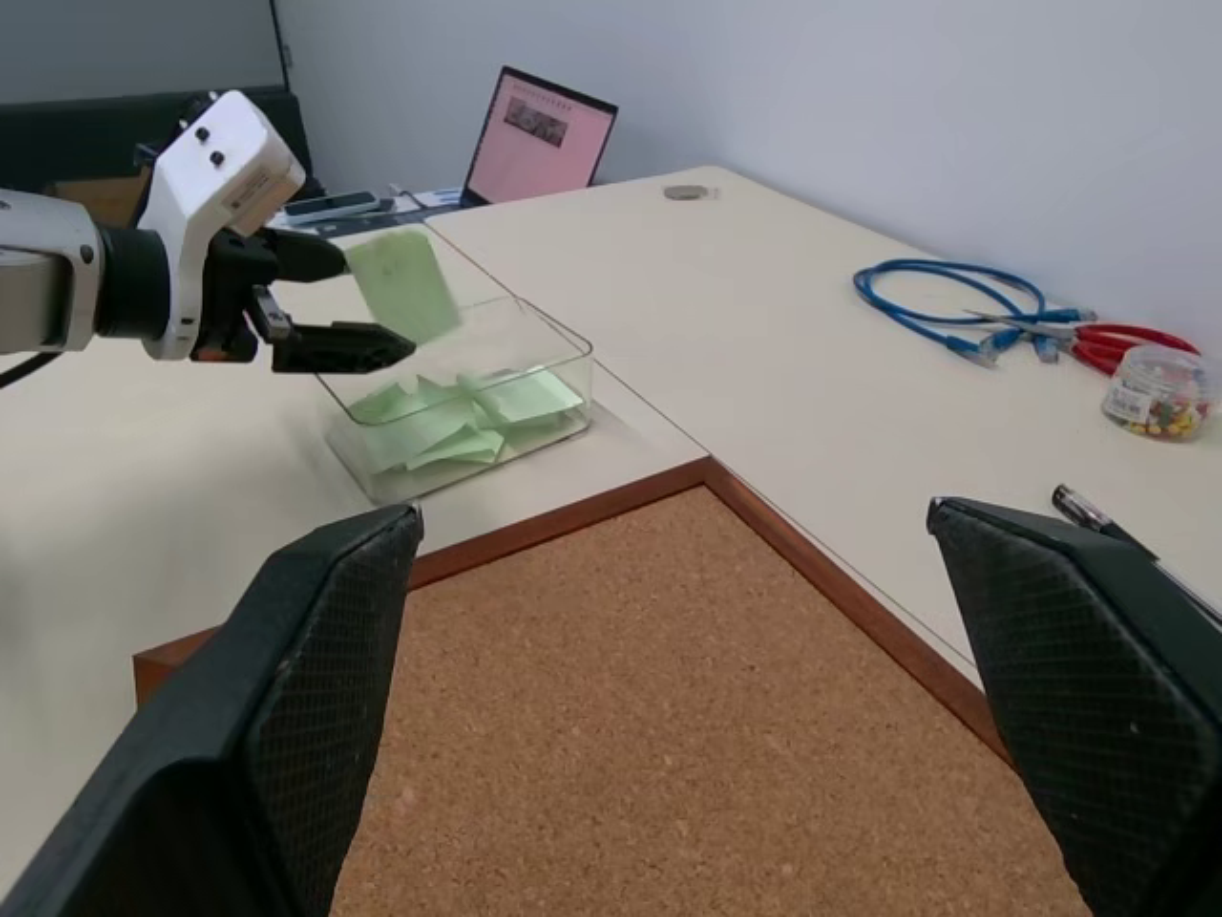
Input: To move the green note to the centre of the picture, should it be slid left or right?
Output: right
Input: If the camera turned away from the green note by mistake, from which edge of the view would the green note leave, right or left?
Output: left
